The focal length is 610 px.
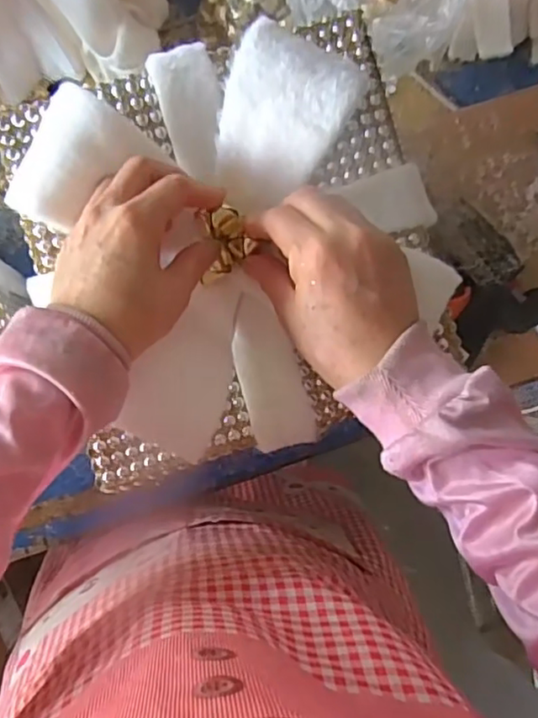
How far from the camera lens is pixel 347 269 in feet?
1.10

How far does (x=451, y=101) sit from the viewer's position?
72.9cm

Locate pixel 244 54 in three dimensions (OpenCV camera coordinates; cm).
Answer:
(-1.5, -18.1, 37.4)

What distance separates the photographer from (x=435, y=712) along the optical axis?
245mm

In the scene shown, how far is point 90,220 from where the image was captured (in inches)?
13.59

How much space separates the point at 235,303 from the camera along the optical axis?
1.391 feet

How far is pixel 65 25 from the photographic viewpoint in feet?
1.99

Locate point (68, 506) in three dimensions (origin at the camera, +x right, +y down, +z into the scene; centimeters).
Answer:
(-21.6, 15.9, 64.5)

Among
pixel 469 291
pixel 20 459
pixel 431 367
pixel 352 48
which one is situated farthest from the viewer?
pixel 469 291

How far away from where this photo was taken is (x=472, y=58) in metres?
0.72

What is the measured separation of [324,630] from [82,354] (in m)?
0.18

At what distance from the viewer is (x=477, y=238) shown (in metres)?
0.67

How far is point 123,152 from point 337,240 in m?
0.15

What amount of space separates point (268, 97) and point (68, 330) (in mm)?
189

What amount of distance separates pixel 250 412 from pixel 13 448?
0.546 ft

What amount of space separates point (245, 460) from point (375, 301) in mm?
369

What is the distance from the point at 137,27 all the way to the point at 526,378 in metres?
0.57

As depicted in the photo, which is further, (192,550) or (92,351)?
(192,550)

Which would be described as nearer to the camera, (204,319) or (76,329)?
(76,329)

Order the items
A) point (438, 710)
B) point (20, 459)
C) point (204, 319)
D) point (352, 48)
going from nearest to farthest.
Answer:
point (438, 710) → point (20, 459) → point (204, 319) → point (352, 48)

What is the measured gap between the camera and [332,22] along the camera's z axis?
43.6 cm

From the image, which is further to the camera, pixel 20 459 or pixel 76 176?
pixel 76 176

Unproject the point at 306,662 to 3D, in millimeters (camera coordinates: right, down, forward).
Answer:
(17, 137, 273)
